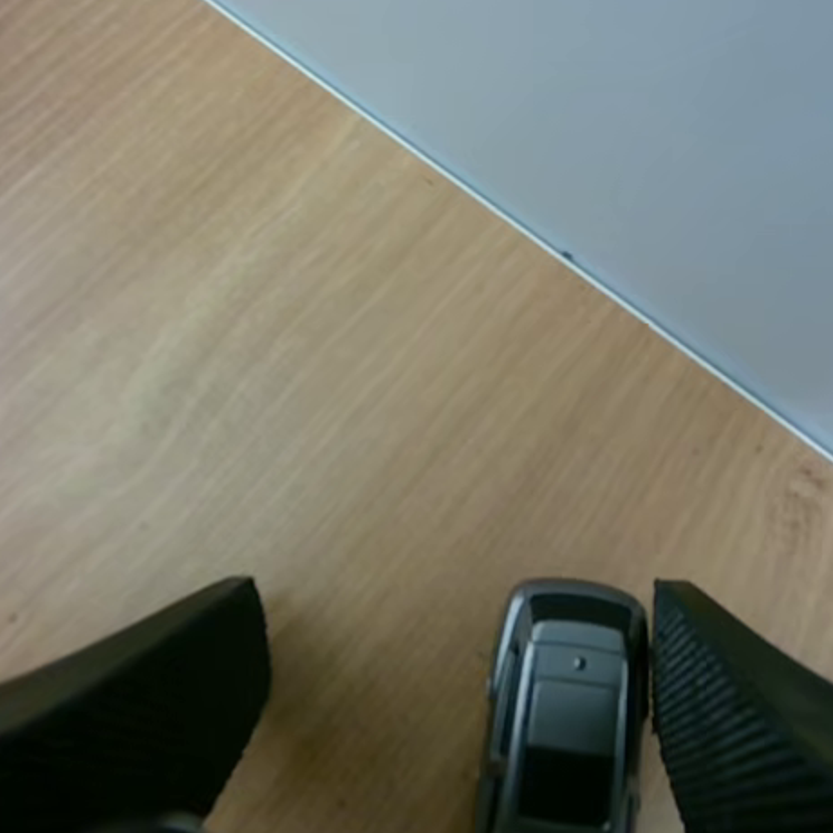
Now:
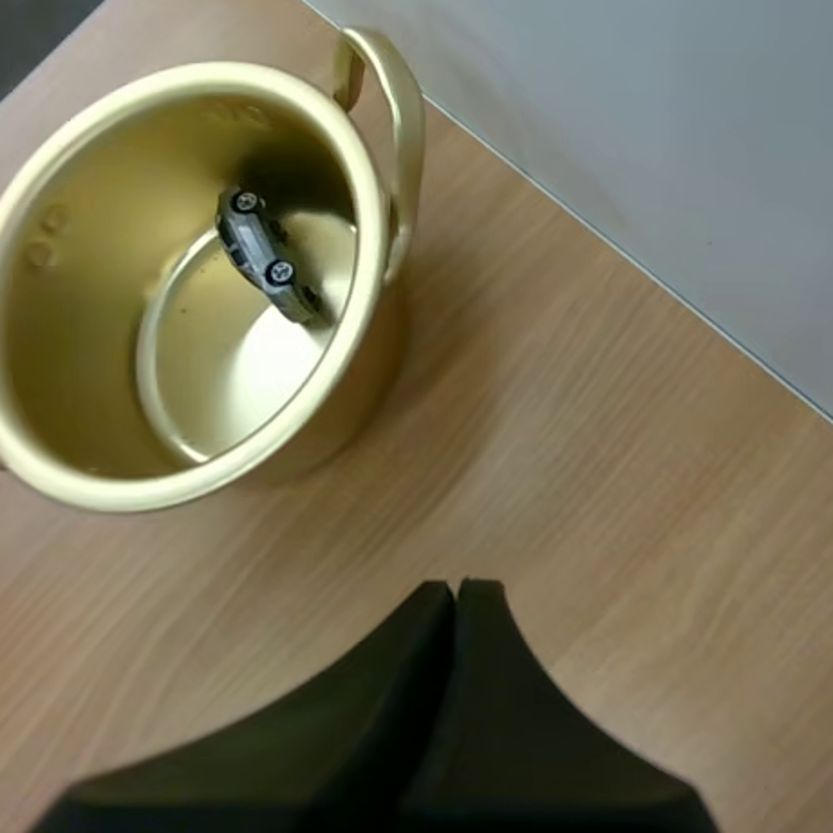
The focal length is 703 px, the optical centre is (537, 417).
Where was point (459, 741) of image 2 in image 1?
on the gripper
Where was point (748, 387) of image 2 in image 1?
[255, 79]
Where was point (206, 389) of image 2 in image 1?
out of view
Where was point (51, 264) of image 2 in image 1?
out of view
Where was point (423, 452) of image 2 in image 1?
out of view
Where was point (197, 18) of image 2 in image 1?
out of view
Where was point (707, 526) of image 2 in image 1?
[174, 272]
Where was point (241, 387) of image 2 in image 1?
out of view
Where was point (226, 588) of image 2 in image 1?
out of view
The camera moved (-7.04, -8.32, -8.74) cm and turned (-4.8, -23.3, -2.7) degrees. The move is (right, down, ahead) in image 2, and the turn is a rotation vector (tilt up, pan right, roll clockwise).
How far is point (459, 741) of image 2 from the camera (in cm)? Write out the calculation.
Same point in image 1: it moves with the camera, so can't triangulate
Depth: about 6.4 cm
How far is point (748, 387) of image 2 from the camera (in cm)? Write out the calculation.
Same point in image 1: (255, 79)
Lens distortion: small
With the camera's turn undone = (255, 79) rotated by (4.8, 23.3, 2.7) degrees = (566, 24)
Shift in y = 24 - 387 = -363 px
Pixels from centre = 24 - 417 = -393 px
Depth = (focal length * move down - pixels from centre * move ahead) / shift = (703 * (-8.32) - (-393) * (-8.74)) / (-363) = (-5848.96 - 3434.82) / (-363) = -9283.78 / (-363) = 25.6 cm
